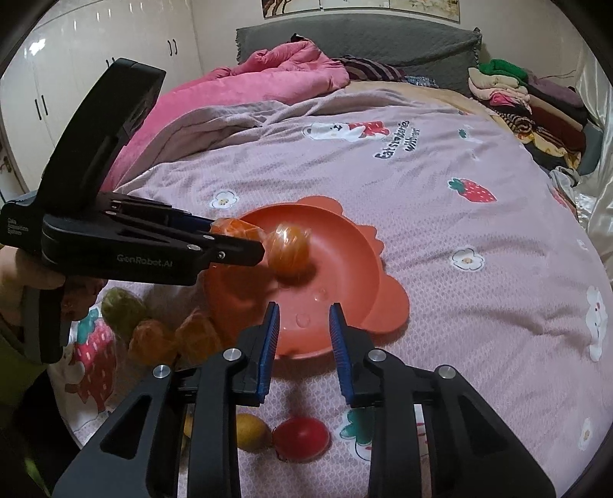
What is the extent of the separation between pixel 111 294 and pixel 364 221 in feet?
0.825

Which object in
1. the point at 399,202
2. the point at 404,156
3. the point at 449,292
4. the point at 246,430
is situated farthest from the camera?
the point at 404,156

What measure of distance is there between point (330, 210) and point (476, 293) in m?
0.154

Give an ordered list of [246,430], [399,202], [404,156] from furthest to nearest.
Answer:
[404,156] > [399,202] > [246,430]

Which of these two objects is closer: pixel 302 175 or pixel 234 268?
pixel 234 268

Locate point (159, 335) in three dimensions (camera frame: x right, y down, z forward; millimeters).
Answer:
(-108, 62, 145)

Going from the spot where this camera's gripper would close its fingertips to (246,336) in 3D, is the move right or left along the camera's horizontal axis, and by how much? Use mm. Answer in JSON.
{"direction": "left", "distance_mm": 25}

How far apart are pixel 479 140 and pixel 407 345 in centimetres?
54.5

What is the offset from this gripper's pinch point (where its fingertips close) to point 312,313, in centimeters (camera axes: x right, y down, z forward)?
(0.5, 0.8, 3.8)

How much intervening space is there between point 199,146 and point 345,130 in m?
0.288

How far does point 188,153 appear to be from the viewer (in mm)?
384

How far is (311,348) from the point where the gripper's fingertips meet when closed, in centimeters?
2.2

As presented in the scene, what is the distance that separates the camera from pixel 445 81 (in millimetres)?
1164

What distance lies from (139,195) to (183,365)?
0.984 ft

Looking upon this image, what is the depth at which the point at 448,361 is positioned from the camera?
0.403 ft

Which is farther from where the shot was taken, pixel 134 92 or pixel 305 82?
pixel 305 82

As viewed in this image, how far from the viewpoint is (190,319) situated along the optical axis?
0.475 feet

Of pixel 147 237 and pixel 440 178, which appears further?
pixel 440 178

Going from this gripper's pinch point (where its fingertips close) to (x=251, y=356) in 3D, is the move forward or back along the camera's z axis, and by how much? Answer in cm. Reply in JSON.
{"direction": "back", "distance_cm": 5.2}

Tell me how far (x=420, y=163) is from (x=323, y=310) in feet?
0.893

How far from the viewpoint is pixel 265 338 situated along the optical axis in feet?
0.287

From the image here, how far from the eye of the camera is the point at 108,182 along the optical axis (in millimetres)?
312

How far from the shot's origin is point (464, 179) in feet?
0.879

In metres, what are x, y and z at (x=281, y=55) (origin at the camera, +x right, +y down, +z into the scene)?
(-0.135, -1.193, 1.046)

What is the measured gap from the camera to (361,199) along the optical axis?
0.249 m

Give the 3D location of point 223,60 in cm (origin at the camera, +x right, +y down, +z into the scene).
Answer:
(-87.8, -210.4, 181.6)

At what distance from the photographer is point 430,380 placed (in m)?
0.061
